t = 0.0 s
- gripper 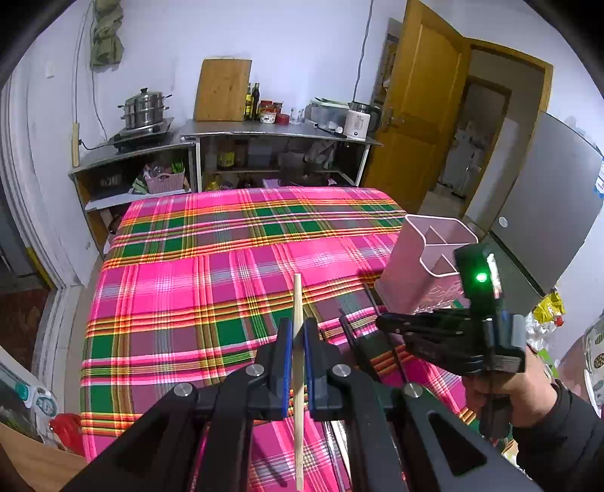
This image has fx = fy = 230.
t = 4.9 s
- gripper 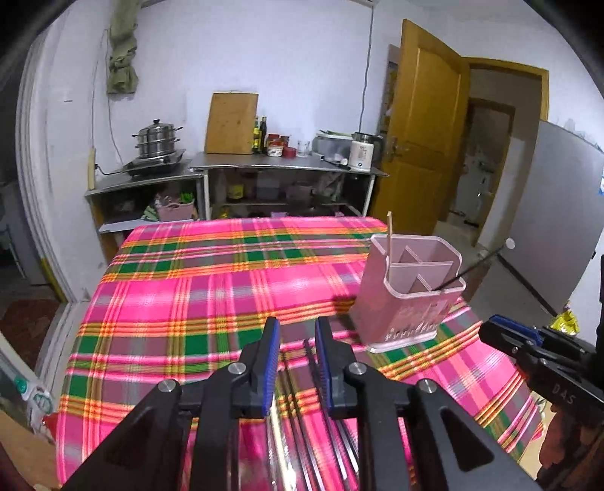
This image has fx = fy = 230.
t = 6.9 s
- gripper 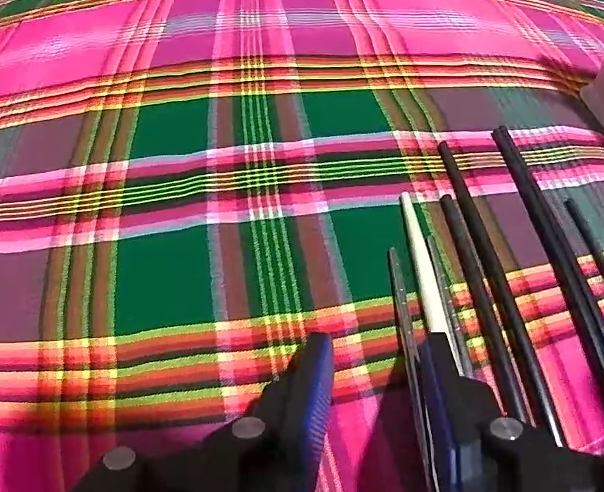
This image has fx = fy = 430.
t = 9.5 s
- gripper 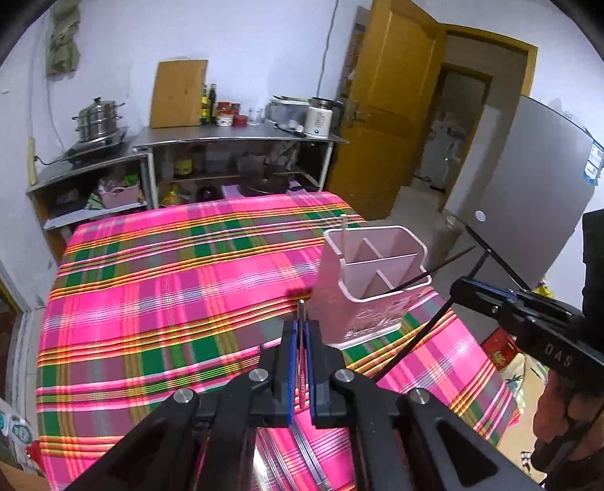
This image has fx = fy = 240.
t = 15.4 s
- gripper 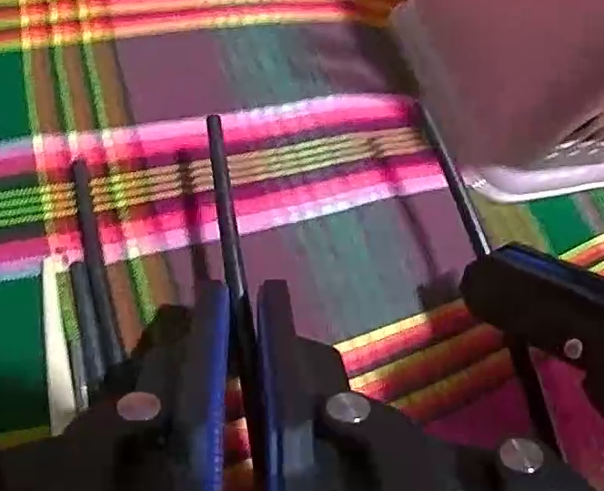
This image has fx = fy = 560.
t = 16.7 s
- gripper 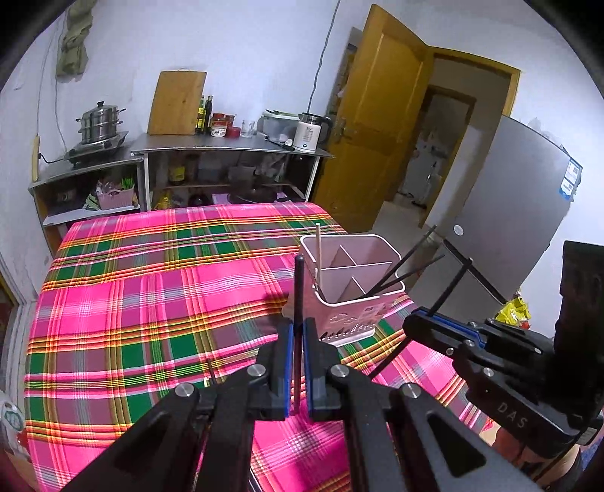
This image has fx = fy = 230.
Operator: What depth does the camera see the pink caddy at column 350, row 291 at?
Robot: 32.6 centimetres
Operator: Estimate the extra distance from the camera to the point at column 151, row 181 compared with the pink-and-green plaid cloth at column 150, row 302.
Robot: 86.0 centimetres
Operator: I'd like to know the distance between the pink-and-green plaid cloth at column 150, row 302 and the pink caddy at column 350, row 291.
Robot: 31.5 centimetres
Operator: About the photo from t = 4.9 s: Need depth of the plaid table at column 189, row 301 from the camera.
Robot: 35.3 centimetres
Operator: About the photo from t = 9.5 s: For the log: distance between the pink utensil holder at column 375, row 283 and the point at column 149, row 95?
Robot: 161.6 centimetres
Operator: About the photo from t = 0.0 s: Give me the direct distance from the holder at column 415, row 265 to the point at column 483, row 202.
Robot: 306.1 centimetres
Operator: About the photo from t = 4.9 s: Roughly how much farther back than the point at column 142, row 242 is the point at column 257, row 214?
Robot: 119.4 centimetres
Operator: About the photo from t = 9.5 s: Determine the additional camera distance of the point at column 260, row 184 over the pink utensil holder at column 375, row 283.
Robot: 111.6 centimetres
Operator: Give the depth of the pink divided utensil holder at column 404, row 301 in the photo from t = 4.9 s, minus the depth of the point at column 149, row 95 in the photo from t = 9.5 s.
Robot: -79.7 centimetres
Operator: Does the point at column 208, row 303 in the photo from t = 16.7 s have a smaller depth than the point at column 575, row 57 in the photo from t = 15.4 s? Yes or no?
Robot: no
